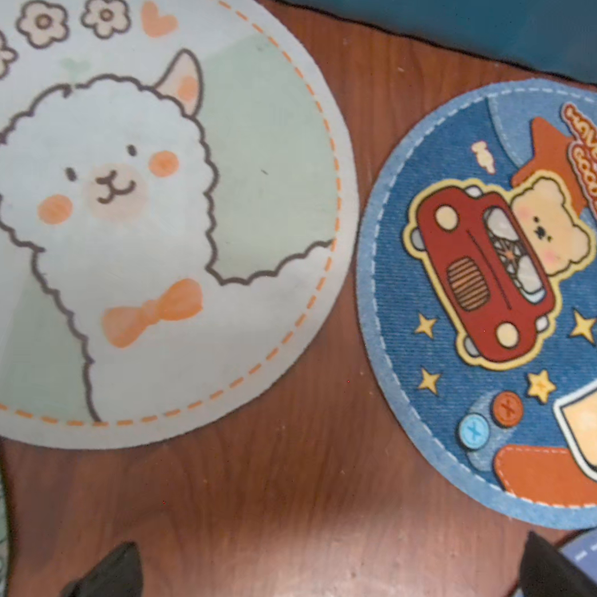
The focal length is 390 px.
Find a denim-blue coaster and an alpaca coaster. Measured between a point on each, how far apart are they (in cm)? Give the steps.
Denim-blue coaster: pixel (546, 267), depth ≈ 16.6 cm
Alpaca coaster: pixel (93, 197), depth ≈ 14.0 cm
Difference across the image ≈ 18.0 cm
Depth difference = 16.6 − 14.0 = 2.6 cm
Total distance = √(difference across the image² + depth difference²) = √(18.0² + 2.6²) = 18.2 cm
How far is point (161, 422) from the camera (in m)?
0.135
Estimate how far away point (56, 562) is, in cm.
12.6
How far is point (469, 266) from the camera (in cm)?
16.0
